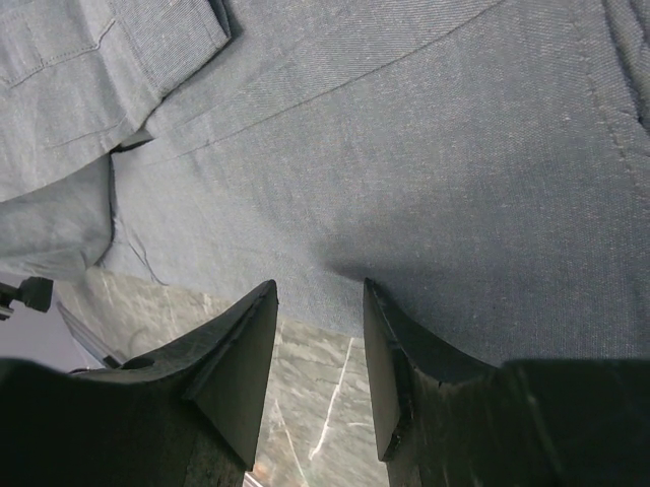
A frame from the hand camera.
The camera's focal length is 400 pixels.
What distance is the spot at (254, 133) from the camera at? Reply in plain English.
About 147 millimeters from the camera.
What distance is the spot at (426, 94) from the camera at? Reply in plain English.
About 103 millimeters from the camera.
What distance is the spot at (632, 298) from the camera at? Reply in plain English.
About 92 millimeters from the camera.
What distance is the spot at (176, 131) from the camera at? Reply in plain English.
About 175 millimeters from the camera.
What distance is the spot at (492, 71) from the camera at? Reply in plain English.
About 90 millimeters from the camera.
What distance is the spot at (494, 96) from the camera at? Reply in plain English.
About 93 millimeters from the camera.
Depth of the spot at (107, 341) from the viewer? Reply in plain English.
It's 552 millimeters away.
need distance the spot at (176, 131) to the spot at (254, 133)
Reply in plain English.
About 49 millimeters.
